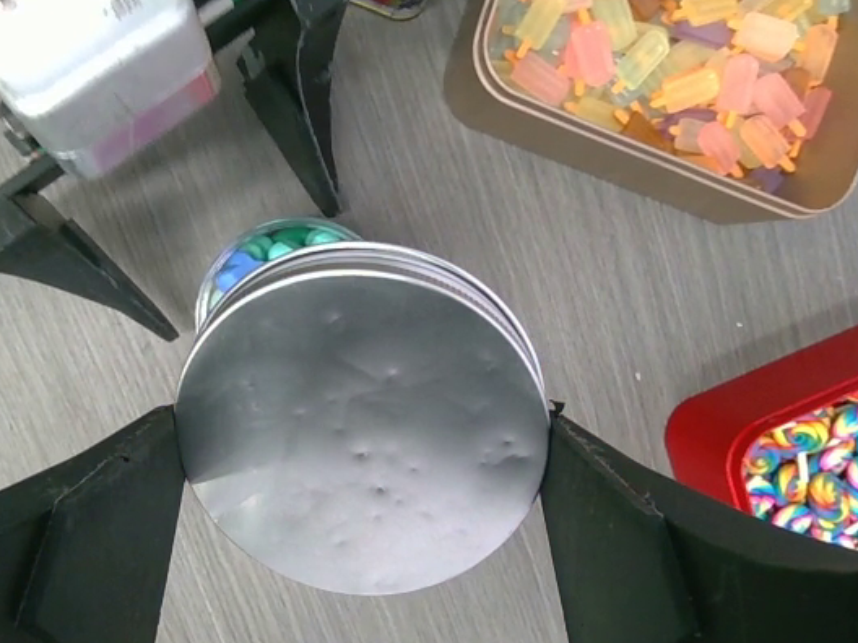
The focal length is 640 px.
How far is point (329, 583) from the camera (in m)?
0.149
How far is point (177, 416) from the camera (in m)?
0.135
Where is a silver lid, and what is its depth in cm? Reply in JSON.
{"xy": [363, 418], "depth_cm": 13.3}
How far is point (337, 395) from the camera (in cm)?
13.1
